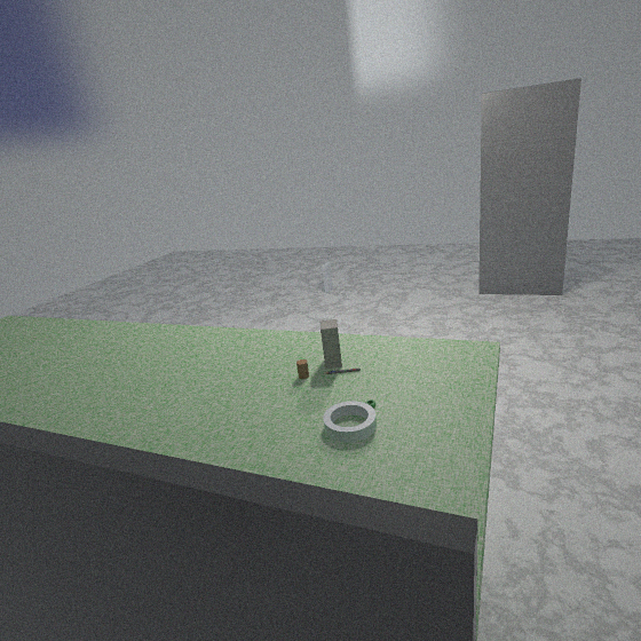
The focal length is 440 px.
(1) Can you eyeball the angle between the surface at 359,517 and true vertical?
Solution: approximately 90 degrees
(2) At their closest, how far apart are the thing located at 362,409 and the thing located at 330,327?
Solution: approximately 19.7 cm
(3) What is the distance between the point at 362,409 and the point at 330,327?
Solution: approximately 24.9 cm
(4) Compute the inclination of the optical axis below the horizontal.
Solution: approximately 22 degrees
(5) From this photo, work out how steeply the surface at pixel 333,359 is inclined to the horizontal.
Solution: approximately 90 degrees
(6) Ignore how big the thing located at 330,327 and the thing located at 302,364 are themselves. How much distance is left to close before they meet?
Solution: approximately 4.7 cm
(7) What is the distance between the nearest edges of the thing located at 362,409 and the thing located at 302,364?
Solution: approximately 17.9 cm
